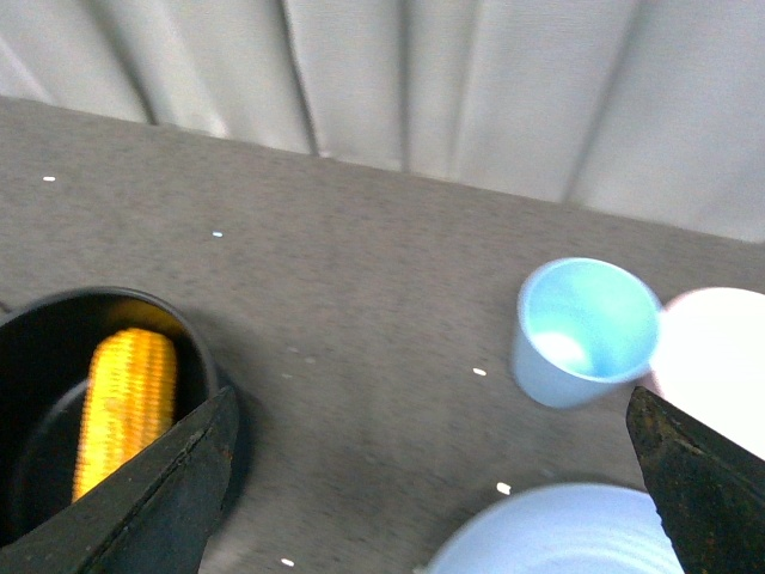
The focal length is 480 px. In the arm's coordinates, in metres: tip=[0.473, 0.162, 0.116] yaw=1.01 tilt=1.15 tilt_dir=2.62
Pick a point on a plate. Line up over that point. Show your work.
Plate: at (562, 529)
Spot straight below the gripper: (422, 549)
Error right in the image ~ 0.078 m
Error up in the image ~ 0.006 m
Image right, in the arm's axes = (cos(yaw), sin(yaw)) = (cos(1.01), sin(1.01)) = (0.532, 0.847)
Image up, in the arm's axes = (-sin(yaw), cos(yaw)) = (-0.847, 0.532)
Move = error right * image right + error up * image up = 0.078 * (0.532, 0.847) + 0.006 * (-0.847, 0.532) = (0.036, 0.069) m
Goal = tip + move = (0.473, 0.162) + (0.036, 0.069) = (0.509, 0.231) m
Length of the move = sqrt(0.036**2 + 0.069**2) = 0.078 m
Lined up before moving (within 0.02 m)? 0.078 >= 0.02, so no
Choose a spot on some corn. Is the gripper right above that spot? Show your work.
Corn: at (132, 388)
Spot straight below the gripper: (422, 549)
Error right in the image ~ -0.174 m
Error up in the image ~ 0.080 m
Image right, in the arm's axes = (cos(yaw), sin(yaw)) = (cos(1.01), sin(1.01)) = (0.532, 0.847)
Image up, in the arm's axes = (-sin(yaw), cos(yaw)) = (-0.847, 0.532)
Move = error right * image right + error up * image up = -0.174 * (0.532, 0.847) + 0.080 * (-0.847, 0.532) = (-0.160, -0.105) m
Goal = tip + move = (0.473, 0.162) + (-0.160, -0.105) = (0.313, 0.057) m
Length of the move = sqrt((-0.160)**2 + (-0.105)**2) = 0.191 m
Lined up (within 0.02 m)? 0.191 >= 0.02, so no
